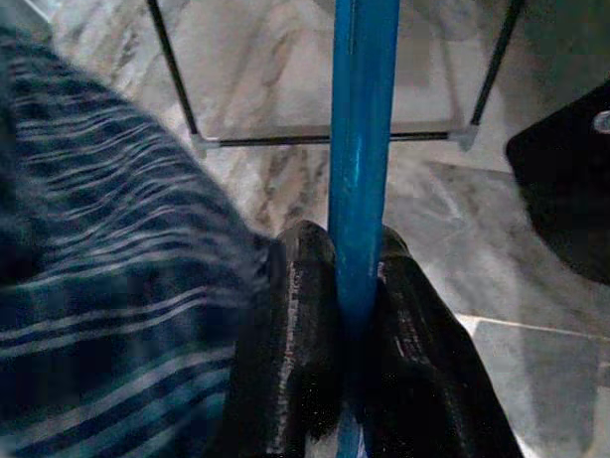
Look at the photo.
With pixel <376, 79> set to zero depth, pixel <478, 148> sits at 77.0 centimetres.
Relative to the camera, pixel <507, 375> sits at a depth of 72.9 centimetres.
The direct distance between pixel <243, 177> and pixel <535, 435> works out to 70.8 centimetres.
